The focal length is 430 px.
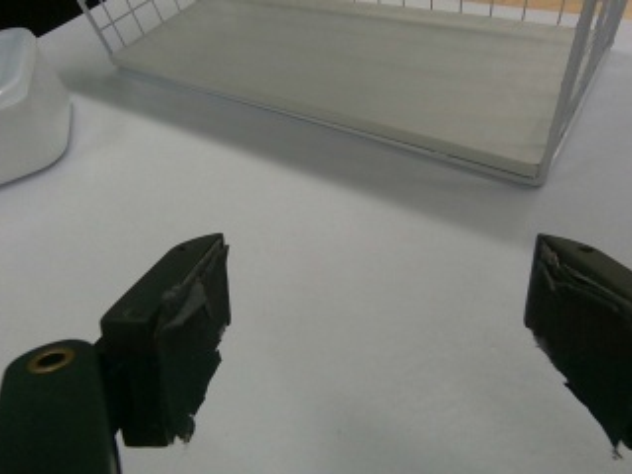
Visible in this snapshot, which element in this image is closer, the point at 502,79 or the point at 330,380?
the point at 330,380

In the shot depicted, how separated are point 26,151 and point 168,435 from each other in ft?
1.035

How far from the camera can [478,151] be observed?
23.8 centimetres

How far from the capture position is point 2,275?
0.269m

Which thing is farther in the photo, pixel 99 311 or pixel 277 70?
pixel 277 70

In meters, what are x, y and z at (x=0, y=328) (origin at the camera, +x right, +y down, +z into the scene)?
(-0.171, 0.050, 0.243)

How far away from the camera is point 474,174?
248 mm

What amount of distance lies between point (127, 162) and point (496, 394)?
28.3cm

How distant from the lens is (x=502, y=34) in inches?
12.10

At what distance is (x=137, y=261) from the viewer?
25.6cm

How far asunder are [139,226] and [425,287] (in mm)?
179

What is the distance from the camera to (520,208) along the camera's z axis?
0.740ft

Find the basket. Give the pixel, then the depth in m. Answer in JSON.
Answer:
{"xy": [368, 79], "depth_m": 0.302}

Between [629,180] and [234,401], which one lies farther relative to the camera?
[629,180]

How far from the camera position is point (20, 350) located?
231mm

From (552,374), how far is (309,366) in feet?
0.338

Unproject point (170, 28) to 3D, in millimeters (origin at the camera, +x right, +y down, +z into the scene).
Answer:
(-141, -204, 426)

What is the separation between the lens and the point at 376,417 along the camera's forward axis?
0.175 metres
